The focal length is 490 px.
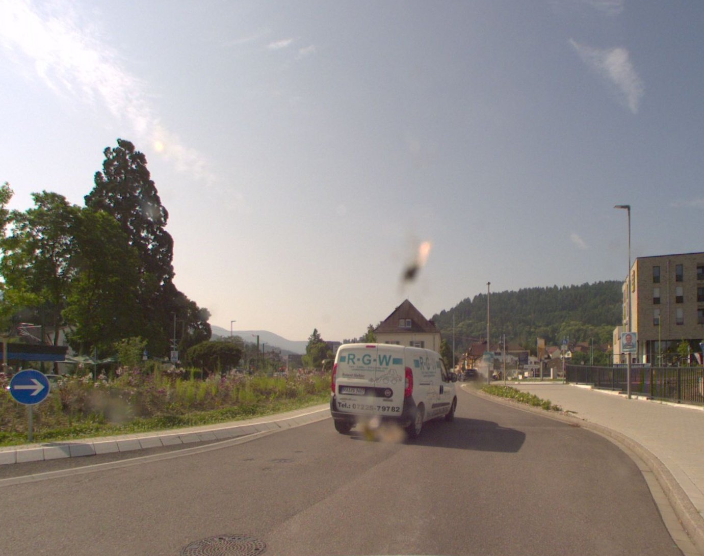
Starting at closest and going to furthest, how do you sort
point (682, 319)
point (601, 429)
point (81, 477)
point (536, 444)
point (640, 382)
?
point (81, 477), point (536, 444), point (601, 429), point (640, 382), point (682, 319)

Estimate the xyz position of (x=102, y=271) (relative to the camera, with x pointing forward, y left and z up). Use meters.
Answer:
(46.10, 21.99, 0.26)

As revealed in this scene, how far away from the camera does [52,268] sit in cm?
4484

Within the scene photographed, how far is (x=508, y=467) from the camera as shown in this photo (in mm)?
6706

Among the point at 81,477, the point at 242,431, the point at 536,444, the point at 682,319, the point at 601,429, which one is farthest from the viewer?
the point at 682,319

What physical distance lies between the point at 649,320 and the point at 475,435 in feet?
238

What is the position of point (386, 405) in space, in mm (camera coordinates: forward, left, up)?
(8876, -646, -2333)

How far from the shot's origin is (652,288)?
70.2 metres

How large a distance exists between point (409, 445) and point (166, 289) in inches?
2207

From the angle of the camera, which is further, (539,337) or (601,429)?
(539,337)

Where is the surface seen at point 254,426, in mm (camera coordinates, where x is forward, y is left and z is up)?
(10085, 2020, -3067)

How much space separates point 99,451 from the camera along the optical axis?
7.86m

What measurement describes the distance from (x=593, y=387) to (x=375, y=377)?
21.8m

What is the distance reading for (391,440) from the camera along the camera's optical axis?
353 inches

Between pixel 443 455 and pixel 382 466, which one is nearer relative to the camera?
pixel 382 466

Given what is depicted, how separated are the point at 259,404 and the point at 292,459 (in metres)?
7.97

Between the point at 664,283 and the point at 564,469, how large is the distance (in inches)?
2985

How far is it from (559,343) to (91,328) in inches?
1575

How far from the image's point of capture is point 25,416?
10569 millimetres

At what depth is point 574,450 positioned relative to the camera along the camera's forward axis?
315 inches

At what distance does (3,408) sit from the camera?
1088 centimetres

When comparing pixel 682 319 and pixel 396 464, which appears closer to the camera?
pixel 396 464

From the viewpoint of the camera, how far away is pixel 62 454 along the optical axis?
7.64m
